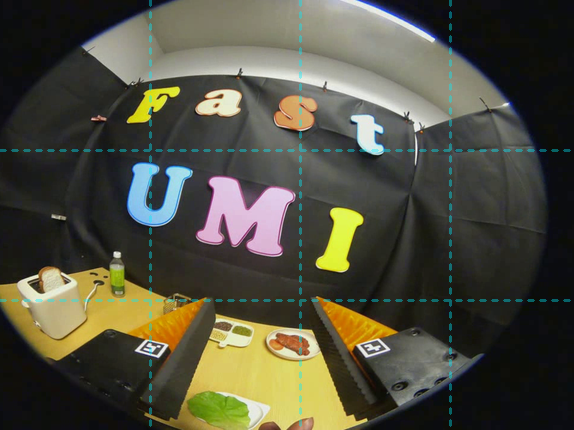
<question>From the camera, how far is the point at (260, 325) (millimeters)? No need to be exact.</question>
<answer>653</answer>
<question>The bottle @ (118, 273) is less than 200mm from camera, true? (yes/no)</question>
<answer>no</answer>
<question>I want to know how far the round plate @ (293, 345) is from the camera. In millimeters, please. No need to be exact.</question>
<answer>510</answer>
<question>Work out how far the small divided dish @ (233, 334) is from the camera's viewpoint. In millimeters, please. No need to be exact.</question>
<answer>527</answer>
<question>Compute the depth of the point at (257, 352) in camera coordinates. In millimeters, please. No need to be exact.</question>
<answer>467</answer>
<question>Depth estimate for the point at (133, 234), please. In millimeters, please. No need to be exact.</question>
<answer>686</answer>
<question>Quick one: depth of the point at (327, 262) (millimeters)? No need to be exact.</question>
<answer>794</answer>
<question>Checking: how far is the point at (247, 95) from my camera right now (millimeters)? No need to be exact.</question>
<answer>788</answer>
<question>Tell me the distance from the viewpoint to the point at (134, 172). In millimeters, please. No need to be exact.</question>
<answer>700</answer>
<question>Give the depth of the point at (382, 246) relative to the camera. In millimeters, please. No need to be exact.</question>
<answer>835</answer>
